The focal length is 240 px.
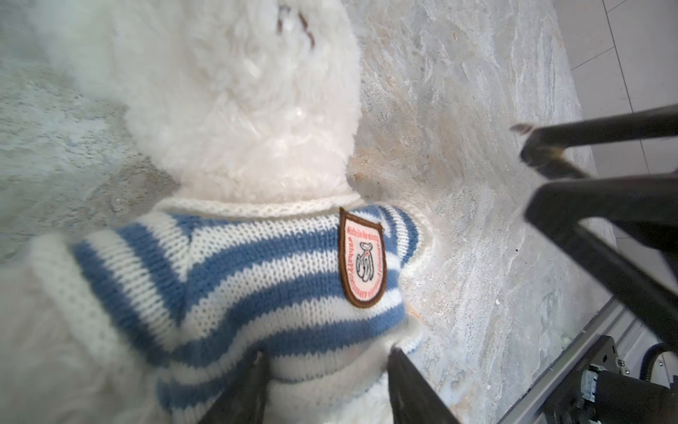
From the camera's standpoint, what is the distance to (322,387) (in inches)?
3.07

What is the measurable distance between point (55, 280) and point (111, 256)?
12 millimetres

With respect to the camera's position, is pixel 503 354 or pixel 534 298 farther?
pixel 534 298

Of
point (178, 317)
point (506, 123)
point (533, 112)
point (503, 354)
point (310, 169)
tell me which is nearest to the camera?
point (178, 317)

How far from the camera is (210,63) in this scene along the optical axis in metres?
0.075

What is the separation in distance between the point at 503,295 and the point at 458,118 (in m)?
0.203

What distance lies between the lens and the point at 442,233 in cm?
24.4

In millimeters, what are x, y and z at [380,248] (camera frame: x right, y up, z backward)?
(25, -10, -108)

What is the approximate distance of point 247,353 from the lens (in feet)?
0.257

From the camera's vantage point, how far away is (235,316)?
7.7cm

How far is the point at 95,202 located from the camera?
0.424 feet

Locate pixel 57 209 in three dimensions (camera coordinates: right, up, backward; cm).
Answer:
(-14.0, 0.8, -12.2)

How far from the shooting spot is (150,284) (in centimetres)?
6.8

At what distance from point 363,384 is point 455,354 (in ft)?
0.651

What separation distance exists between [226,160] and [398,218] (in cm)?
8.7

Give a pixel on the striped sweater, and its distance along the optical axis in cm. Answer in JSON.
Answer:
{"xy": [257, 264], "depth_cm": 7.9}

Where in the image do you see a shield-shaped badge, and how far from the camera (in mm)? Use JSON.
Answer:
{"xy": [363, 257], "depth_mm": 99}

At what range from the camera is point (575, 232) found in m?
0.085
